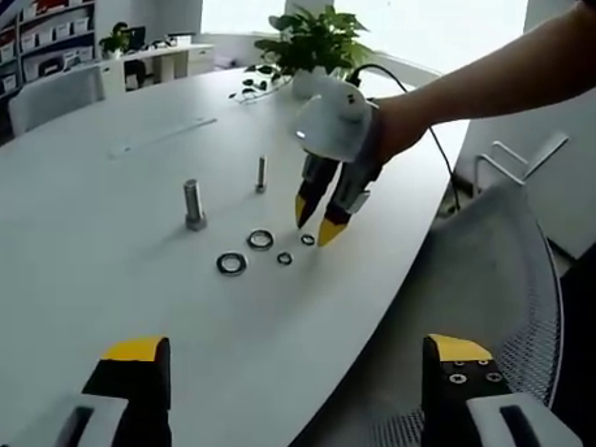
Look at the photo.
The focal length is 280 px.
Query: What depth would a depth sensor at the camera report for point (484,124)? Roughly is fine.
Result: Roughly 1829 mm.
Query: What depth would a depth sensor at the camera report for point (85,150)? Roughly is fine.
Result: Roughly 495 mm.
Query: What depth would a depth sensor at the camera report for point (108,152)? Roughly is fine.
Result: Roughly 490 mm.
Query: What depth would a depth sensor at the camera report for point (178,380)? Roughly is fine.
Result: Roughly 199 mm.
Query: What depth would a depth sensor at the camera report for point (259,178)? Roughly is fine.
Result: Roughly 422 mm.
